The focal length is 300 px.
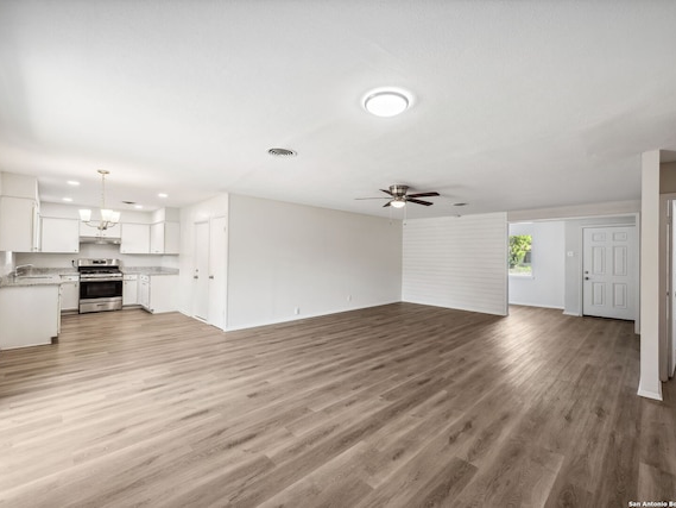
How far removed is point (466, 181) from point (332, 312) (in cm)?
433

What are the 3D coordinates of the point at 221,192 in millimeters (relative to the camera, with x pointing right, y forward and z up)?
(-2087, 5460, 1118)

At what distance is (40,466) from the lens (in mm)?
2034

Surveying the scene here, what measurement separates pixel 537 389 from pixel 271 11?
3.94m

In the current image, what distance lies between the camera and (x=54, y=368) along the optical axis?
378cm

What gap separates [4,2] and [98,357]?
13.6ft

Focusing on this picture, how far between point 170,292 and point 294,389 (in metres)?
5.58

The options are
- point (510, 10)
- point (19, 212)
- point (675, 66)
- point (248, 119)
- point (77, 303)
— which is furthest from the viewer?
point (77, 303)

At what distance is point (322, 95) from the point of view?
2063 millimetres

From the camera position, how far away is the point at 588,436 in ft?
7.46

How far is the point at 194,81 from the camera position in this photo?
1.94 metres

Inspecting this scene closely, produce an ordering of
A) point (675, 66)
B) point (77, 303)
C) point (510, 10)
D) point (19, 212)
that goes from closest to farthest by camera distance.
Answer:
point (510, 10) < point (675, 66) < point (19, 212) < point (77, 303)

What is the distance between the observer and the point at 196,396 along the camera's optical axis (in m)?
3.00

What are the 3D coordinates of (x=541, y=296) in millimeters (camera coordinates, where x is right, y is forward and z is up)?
(5801, 8166, -1217)

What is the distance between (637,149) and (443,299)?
19.0 ft

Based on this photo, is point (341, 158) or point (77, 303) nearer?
point (341, 158)

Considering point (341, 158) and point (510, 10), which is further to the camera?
point (341, 158)

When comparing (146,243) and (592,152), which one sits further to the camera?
(146,243)

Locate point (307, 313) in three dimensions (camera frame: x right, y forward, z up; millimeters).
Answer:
(-672, 6702, -1337)

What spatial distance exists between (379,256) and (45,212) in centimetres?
789

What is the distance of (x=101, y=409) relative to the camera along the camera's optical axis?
277 centimetres

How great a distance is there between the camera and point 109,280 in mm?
7353

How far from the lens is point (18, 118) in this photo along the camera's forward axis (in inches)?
102
